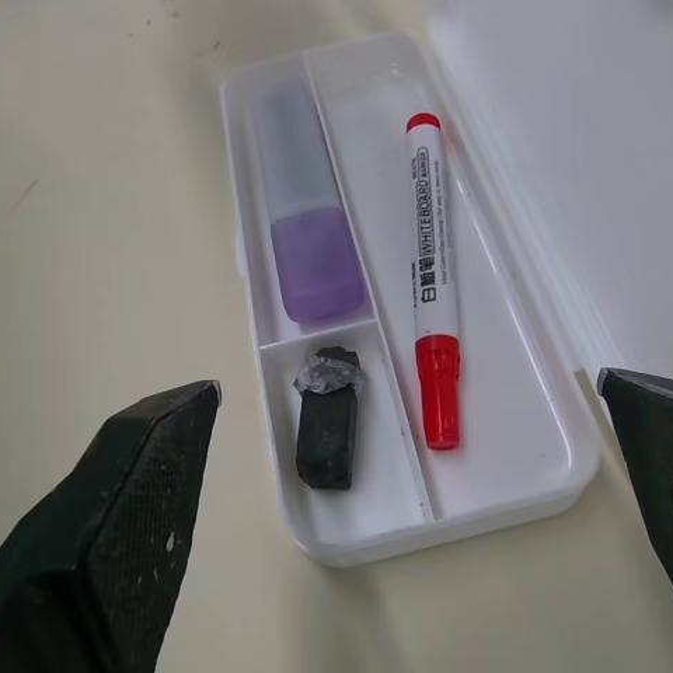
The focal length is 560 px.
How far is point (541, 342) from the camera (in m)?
0.169
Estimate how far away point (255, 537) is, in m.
0.155
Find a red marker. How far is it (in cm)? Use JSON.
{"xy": [429, 271], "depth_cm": 17.5}
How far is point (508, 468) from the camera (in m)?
0.156
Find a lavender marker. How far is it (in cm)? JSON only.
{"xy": [306, 219], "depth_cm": 18.6}
